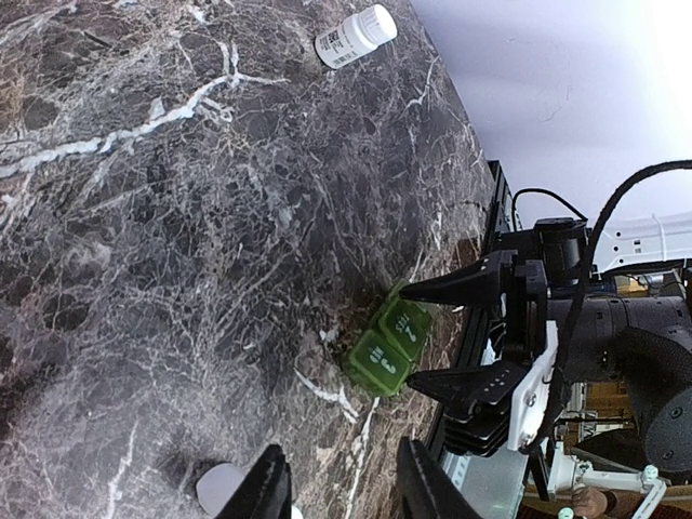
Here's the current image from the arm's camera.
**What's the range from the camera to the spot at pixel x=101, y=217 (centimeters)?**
13.4 centimeters

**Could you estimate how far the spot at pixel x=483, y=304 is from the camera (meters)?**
0.212 meters

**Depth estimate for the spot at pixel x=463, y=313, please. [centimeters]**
40.6 centimeters

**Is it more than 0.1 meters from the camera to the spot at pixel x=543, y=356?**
yes

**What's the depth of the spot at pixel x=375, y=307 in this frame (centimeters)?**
27.5 centimeters

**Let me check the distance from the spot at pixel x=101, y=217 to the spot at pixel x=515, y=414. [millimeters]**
202 millimeters

